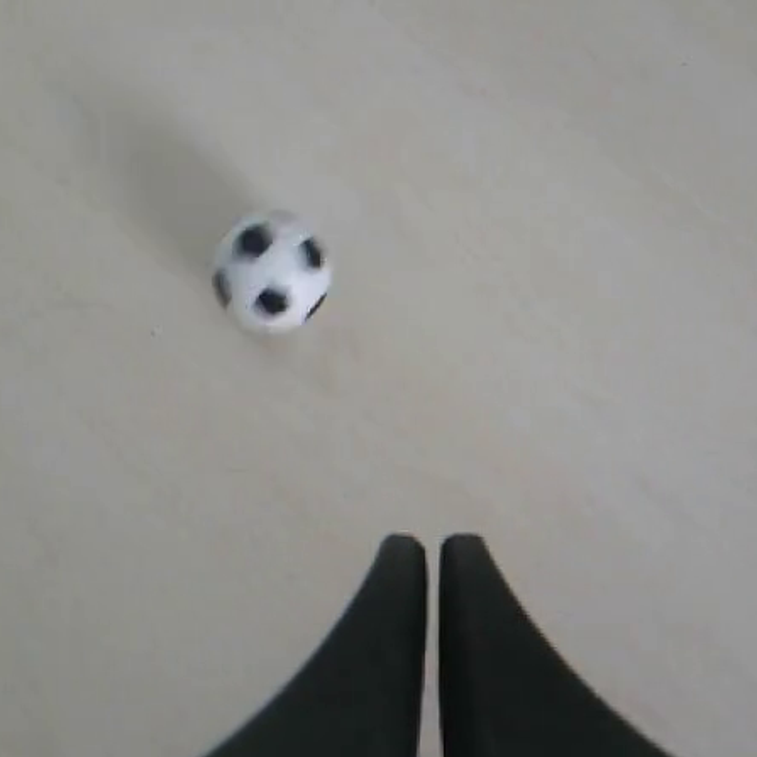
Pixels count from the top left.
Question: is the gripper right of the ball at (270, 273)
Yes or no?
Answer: Yes

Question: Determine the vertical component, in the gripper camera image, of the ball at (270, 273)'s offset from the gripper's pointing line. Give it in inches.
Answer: Up: 0.4in

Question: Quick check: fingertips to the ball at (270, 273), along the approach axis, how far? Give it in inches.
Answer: Roughly 6.1in

